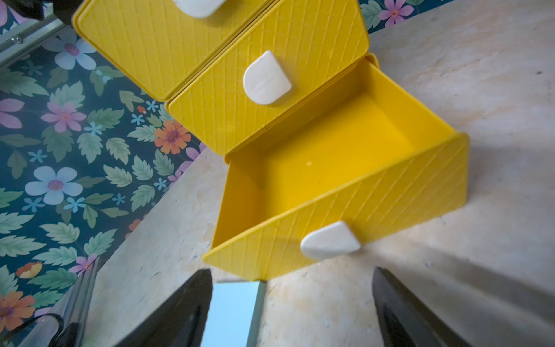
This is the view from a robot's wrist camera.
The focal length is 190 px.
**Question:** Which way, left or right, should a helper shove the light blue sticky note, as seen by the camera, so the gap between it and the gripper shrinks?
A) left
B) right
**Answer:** B)

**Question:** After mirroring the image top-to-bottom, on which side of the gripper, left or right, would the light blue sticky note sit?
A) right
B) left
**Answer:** B)

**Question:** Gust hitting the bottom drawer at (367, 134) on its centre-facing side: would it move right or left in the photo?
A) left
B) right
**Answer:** B)

